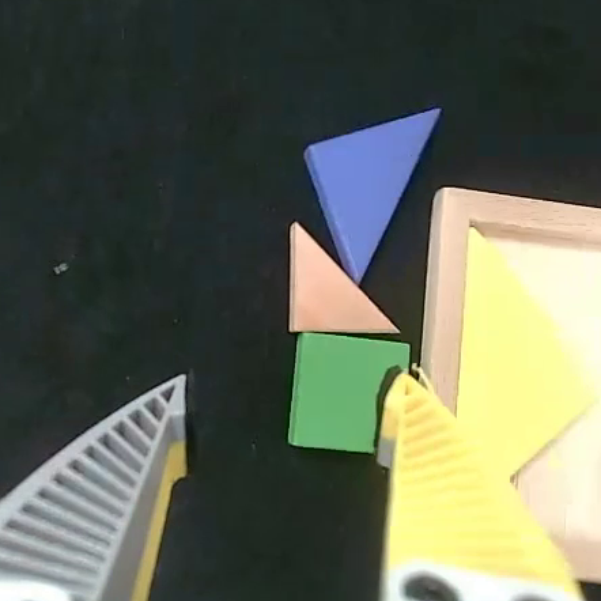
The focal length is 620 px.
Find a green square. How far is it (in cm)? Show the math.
Location: (340, 390)
Endpoints: (342, 450), (354, 337)
Size in the image = sqrt((354 - 342)^2 + (450 - 337)^2) = 114 px
Actual size: about 3.5 cm
Distance from the camera = focal length * actual size / size in the image = 620 * 3.5 / 114 = 19.0 cm
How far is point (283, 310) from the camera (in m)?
0.199
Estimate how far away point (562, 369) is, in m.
0.203
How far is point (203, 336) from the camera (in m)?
0.196
